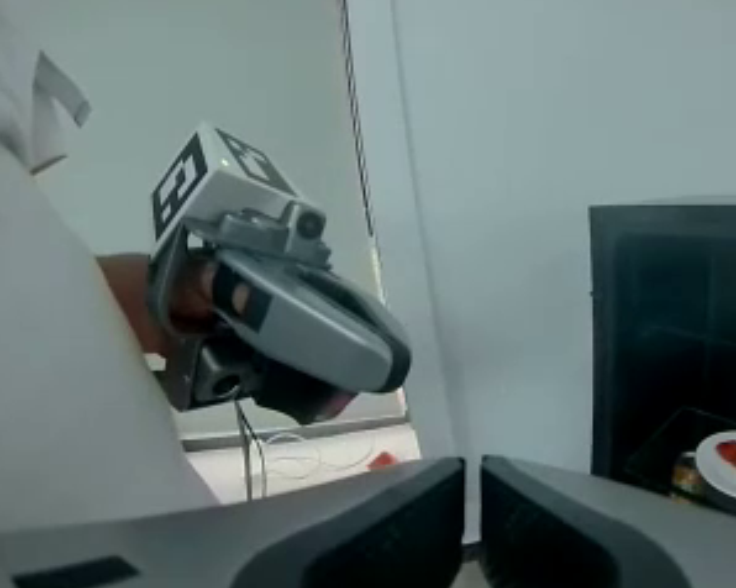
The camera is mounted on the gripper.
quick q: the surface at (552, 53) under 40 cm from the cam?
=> No.
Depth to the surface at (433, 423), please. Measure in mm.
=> I'd say 944 mm.
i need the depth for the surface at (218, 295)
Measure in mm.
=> Estimated at 207 mm.
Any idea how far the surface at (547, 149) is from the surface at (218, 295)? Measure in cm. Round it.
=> Somewhere around 77 cm.
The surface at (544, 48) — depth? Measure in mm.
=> It's roughly 667 mm from the lens.
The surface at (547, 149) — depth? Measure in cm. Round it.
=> I'd estimate 72 cm.
